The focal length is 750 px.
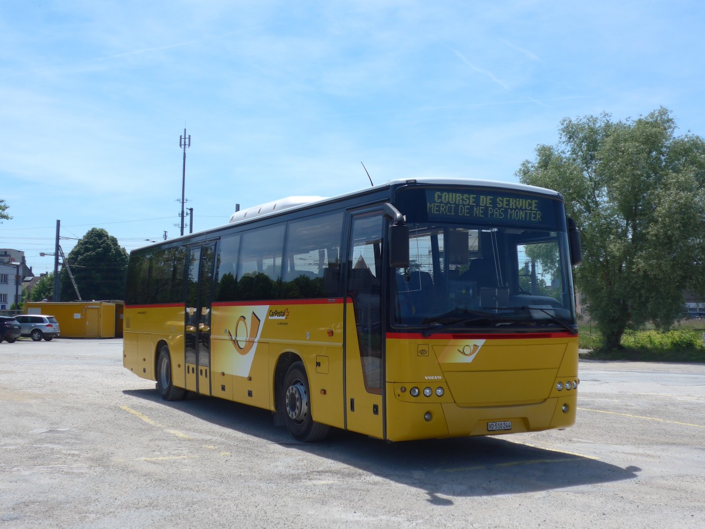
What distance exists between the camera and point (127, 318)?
57.6ft

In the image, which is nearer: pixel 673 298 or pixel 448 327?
pixel 448 327

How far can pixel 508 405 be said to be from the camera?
836 centimetres

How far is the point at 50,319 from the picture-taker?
5016 cm

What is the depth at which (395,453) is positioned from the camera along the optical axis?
9320mm

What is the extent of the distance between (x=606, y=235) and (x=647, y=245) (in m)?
2.24

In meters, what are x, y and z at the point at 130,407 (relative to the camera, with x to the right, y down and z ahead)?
(-4.12, 2.65, 13.89)

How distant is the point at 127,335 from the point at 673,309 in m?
25.8

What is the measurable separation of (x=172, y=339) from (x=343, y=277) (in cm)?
669

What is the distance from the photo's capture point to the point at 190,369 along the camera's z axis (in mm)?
13859

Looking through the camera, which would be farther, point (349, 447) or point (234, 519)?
point (349, 447)

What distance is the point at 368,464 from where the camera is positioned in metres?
8.56

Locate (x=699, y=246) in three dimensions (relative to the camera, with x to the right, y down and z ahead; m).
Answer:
(15.55, -0.80, 33.59)

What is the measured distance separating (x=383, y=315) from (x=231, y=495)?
2469 mm

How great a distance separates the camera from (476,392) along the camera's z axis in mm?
8180

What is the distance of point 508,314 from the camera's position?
8.36m

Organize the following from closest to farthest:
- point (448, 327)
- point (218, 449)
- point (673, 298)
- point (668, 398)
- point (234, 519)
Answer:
1. point (234, 519)
2. point (448, 327)
3. point (218, 449)
4. point (668, 398)
5. point (673, 298)

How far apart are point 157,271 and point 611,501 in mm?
11404

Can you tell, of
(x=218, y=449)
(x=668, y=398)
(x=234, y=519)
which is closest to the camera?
(x=234, y=519)

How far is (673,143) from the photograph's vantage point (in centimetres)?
3616

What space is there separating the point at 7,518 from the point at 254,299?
5.69 metres

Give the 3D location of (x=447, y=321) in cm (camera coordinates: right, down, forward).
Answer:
(101, 61, 800)

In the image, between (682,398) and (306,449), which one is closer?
(306,449)
